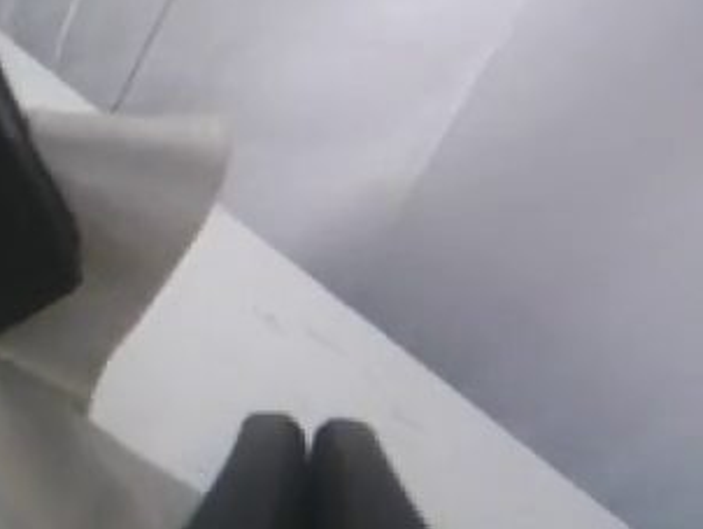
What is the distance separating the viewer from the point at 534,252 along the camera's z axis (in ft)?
1.848

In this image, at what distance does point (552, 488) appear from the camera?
53.6 cm

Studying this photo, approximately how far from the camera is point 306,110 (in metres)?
0.589

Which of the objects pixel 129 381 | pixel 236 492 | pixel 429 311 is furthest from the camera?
pixel 429 311

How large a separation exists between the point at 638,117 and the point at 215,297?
8.02 inches

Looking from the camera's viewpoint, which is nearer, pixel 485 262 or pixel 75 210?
pixel 75 210

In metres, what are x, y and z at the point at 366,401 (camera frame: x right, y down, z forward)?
(0.007, 0.061, 0.515)

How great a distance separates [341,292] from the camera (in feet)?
2.051

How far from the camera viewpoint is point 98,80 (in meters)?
0.649

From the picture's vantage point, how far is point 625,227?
21.09 inches

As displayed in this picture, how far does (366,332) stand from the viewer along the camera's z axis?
54.5 centimetres

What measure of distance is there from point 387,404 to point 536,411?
0.116 m

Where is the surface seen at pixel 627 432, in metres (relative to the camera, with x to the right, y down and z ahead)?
(0.138, 0.083, 0.587)

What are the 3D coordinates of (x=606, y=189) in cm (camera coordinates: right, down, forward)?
(11.7, -3.4, 53.1)

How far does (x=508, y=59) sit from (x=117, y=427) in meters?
0.239

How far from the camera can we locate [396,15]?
541 mm

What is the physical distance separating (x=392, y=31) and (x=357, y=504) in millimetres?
468

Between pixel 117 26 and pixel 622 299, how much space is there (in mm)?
307

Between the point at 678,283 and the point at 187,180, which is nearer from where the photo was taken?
the point at 187,180

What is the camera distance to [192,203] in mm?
184

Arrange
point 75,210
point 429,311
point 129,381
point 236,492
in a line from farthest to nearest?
point 429,311 > point 129,381 > point 75,210 > point 236,492

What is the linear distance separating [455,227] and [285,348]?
11.8 cm

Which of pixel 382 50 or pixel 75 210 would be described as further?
pixel 382 50
